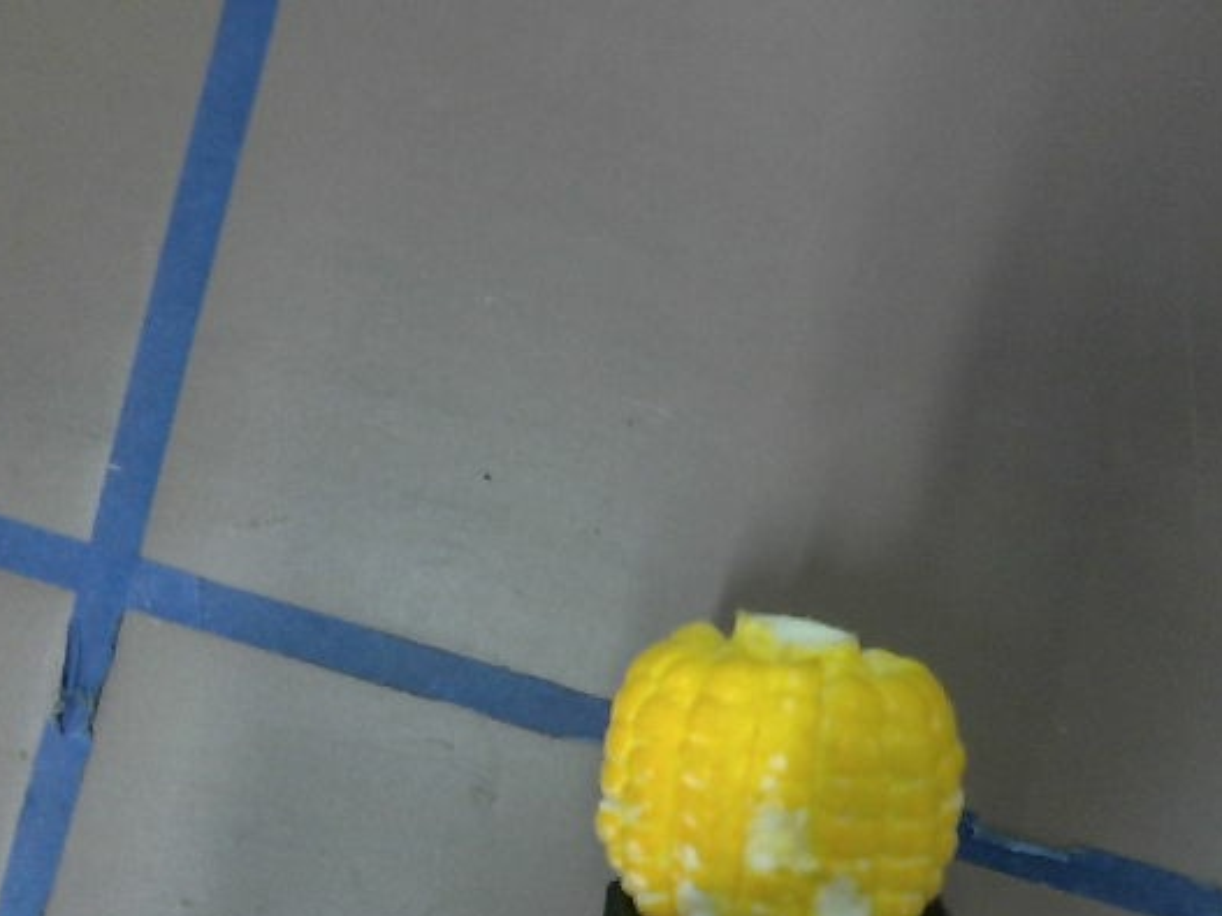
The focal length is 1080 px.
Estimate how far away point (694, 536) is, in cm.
20.9
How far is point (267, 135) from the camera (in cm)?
20.3
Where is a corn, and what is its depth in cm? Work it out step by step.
Position in the image: (777, 817)
Edge pixels: (608, 857), (941, 877)
Apparent size = √((941 - 608)² + (877 - 857)²) = 334 px
Actual size ≈ 4.3 cm
Depth = focal length · actual size / apparent size = 1080 · 4.3 / 334 = 13.9 cm
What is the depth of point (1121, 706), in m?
0.210
